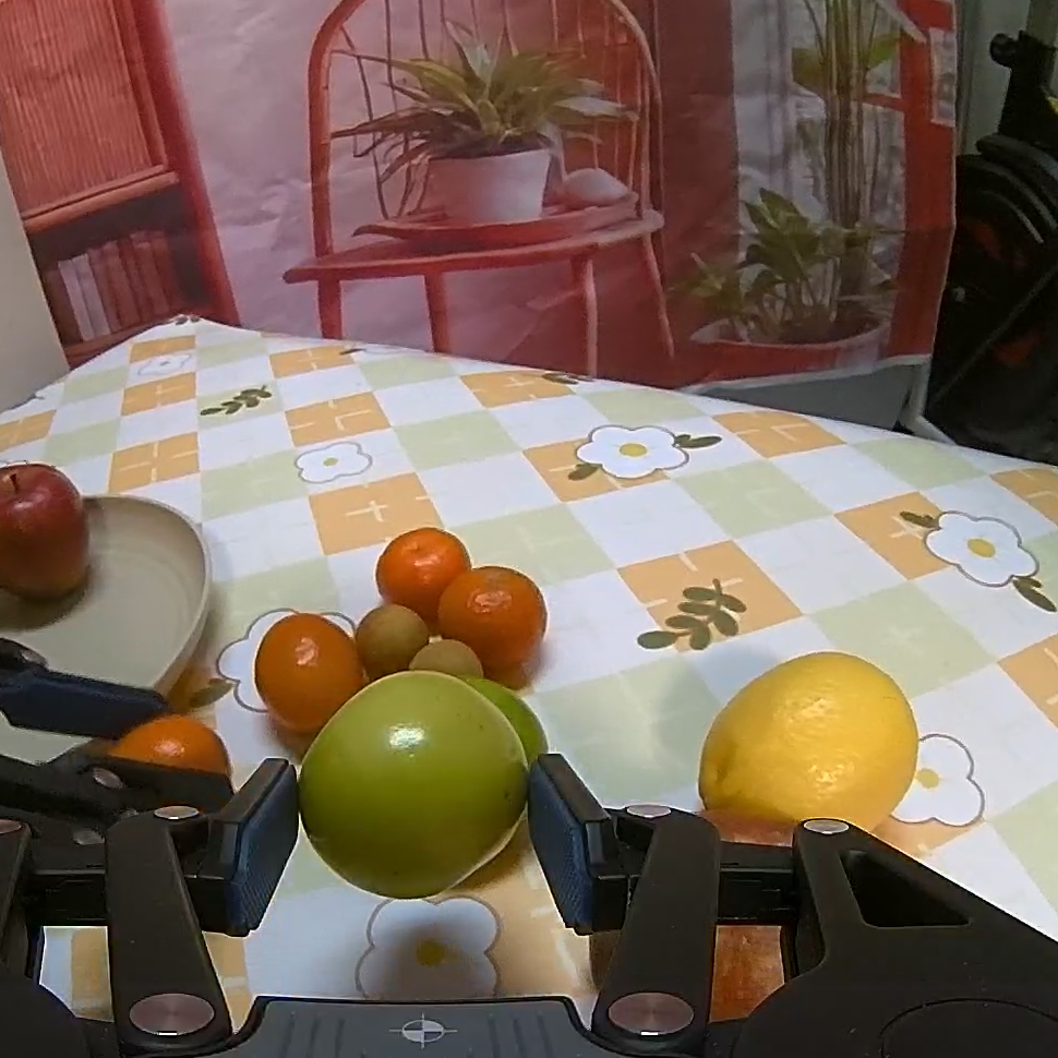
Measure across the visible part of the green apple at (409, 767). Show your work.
True span ≈ 4.0 cm
Opposite edges: (345, 703), (497, 856)
Apparent span = √((497 - 345)² + (856 - 703)²) = 216 px
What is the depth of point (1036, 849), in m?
0.19
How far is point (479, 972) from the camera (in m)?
0.20
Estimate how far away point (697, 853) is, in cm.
8.7
